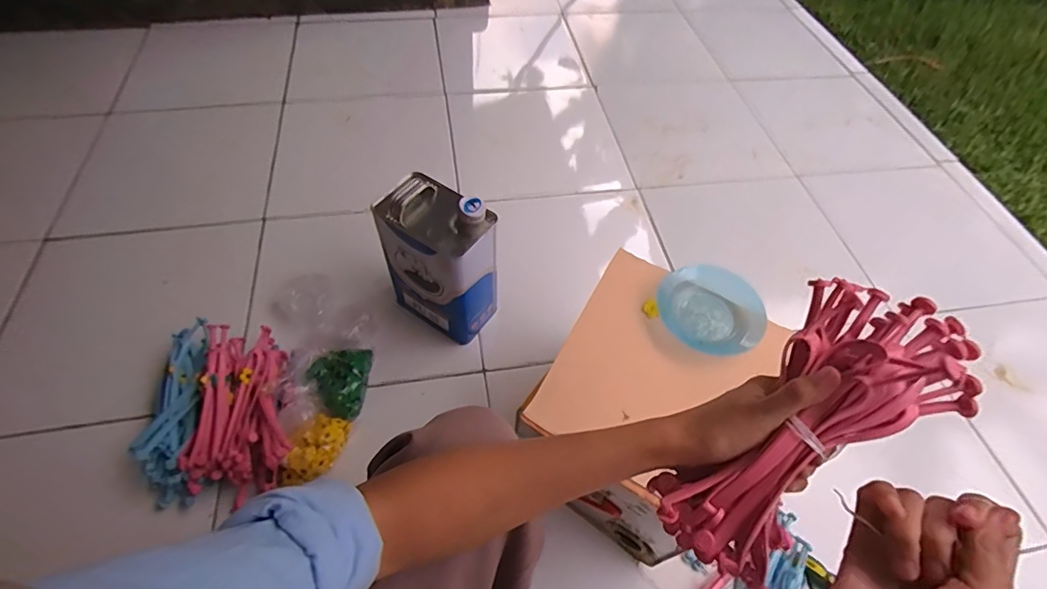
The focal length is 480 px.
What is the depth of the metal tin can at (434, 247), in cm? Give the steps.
Endpoints: (417, 172), (466, 344)
True span ≈ 29.2 cm
Apparent span = √((466 − 417)² + (344 − 172)²) = 179 px
Depth = focal length × true span / apparent span = 480 × 29.2 / 179 = 78.3 cm
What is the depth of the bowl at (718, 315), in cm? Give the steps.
Endpoints: (657, 308), (765, 309)
True span ≈ 13.4 cm
Apparent span = √((765 − 657)² + (309 − 308)²) = 108 px
Depth = focal length × true span / apparent span = 480 × 13.4 / 108 = 59.6 cm
